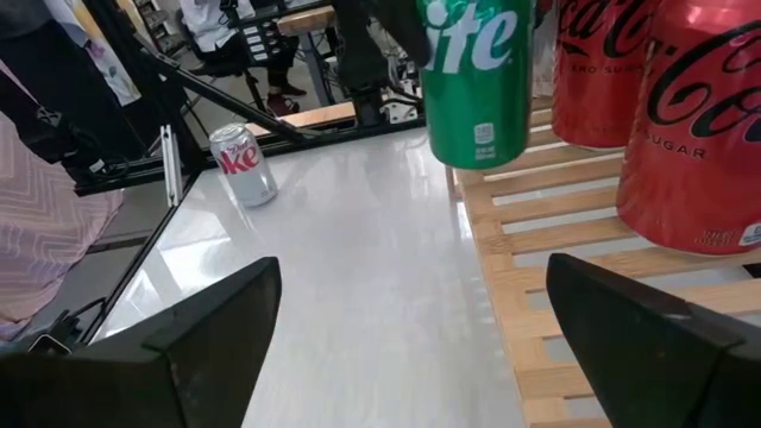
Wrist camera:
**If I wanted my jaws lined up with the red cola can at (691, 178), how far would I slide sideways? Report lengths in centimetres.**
12.1 centimetres to the right

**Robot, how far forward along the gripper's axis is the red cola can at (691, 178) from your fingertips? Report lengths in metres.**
0.060 metres

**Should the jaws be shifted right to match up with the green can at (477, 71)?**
yes

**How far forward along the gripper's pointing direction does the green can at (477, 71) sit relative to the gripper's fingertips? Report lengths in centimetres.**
12.1 centimetres

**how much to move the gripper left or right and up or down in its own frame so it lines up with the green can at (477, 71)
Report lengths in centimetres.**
4.1 centimetres to the right, 5.5 centimetres up

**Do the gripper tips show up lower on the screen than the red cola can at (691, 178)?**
yes

